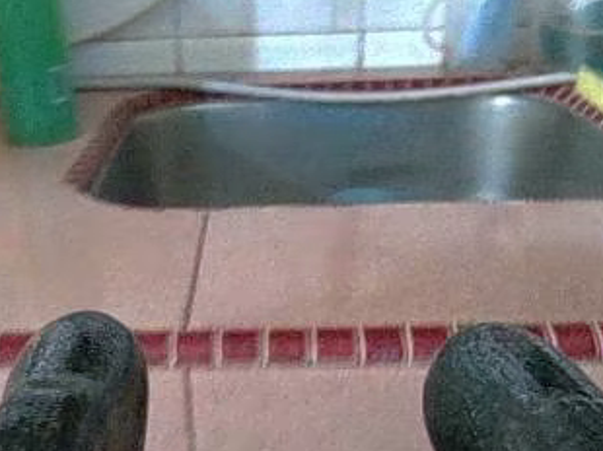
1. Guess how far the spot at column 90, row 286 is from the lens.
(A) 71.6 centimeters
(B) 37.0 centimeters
B
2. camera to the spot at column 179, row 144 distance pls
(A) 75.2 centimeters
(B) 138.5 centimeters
A
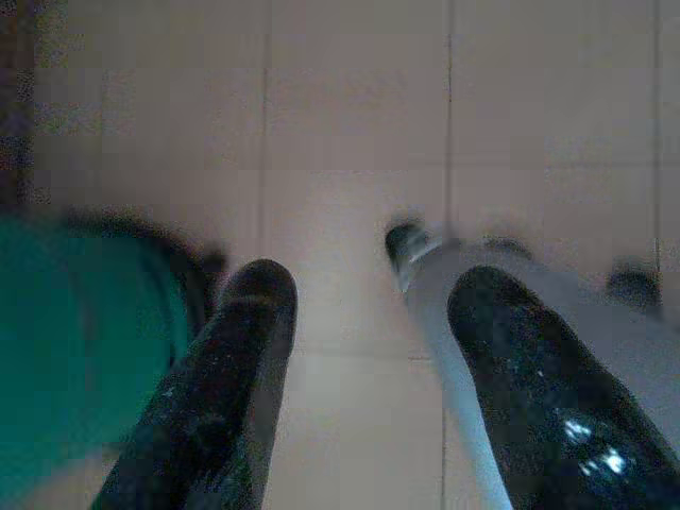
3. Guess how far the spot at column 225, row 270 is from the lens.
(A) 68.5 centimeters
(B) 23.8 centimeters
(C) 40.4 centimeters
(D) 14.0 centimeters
A
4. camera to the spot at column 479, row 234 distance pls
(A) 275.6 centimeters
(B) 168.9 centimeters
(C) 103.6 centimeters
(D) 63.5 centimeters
D
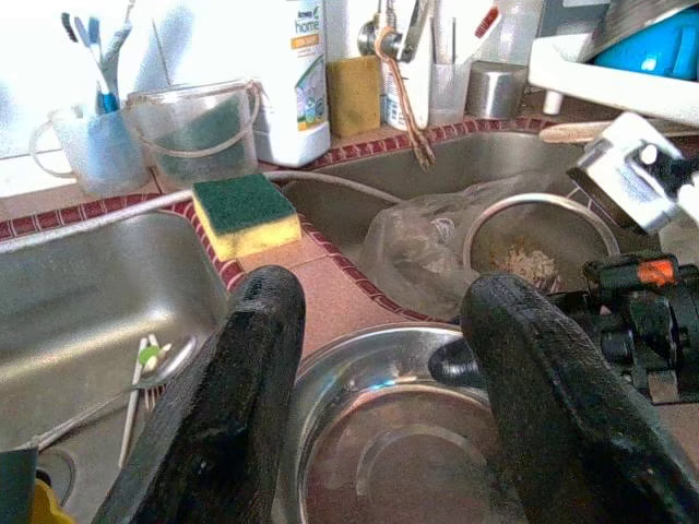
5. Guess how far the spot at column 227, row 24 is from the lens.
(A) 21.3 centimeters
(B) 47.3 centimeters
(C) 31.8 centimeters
B
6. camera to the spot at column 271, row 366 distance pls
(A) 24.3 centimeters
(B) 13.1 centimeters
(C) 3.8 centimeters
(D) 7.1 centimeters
D
